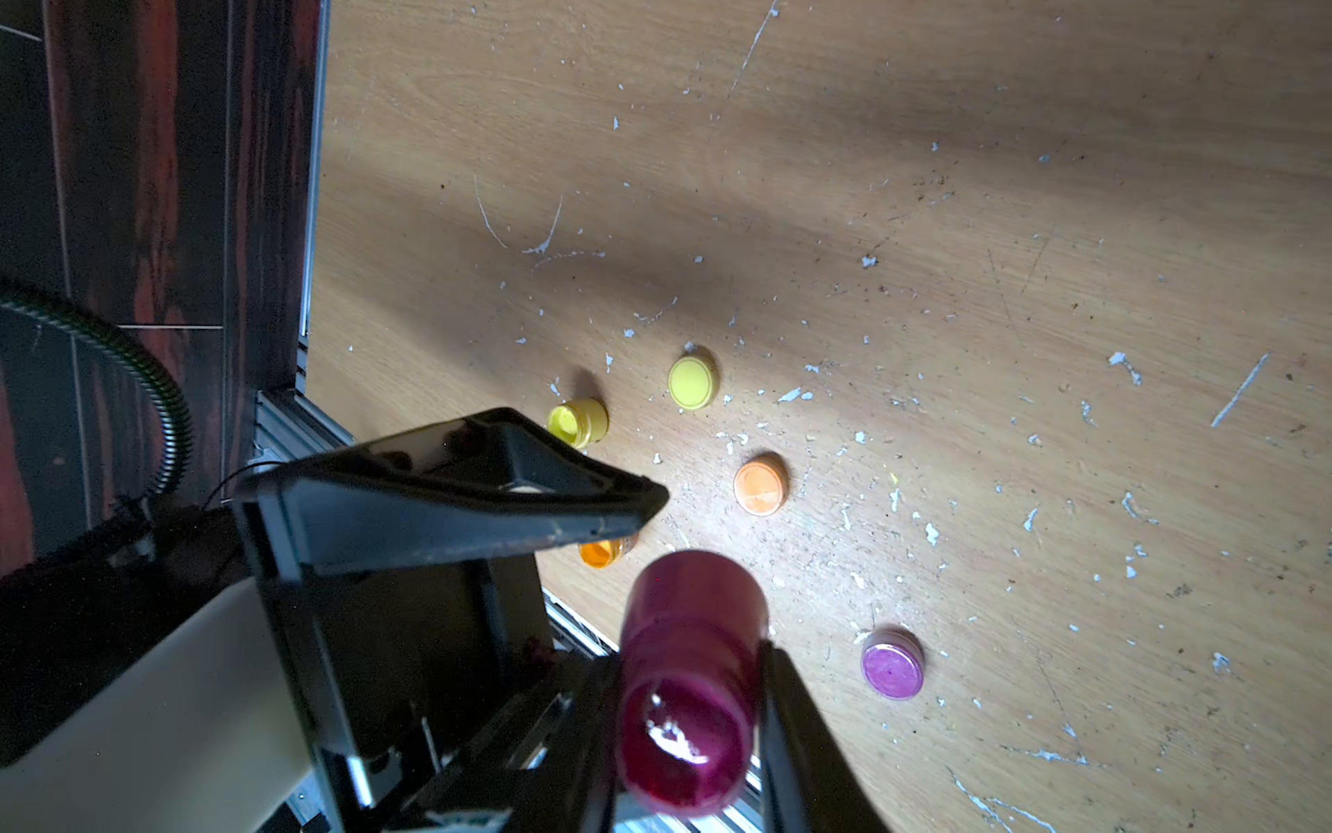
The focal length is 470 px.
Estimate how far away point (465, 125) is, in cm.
37.9
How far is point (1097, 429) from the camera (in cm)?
21.7
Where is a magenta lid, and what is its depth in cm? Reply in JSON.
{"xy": [890, 661], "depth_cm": 26.4}
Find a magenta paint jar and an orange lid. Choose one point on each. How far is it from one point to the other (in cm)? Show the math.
Magenta paint jar: pixel (705, 765), depth ≈ 7.8 cm
Orange lid: pixel (760, 478), depth ≈ 28.9 cm
Offset across the image ≈ 5.2 cm
Depth offset = 28.9 - 7.8 = 21.1 cm
Straight-line distance = sqrt(offset across the image^2 + depth offset^2) = sqrt(5.2^2 + 21.1^2) = 21.7 cm
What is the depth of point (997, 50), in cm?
21.6
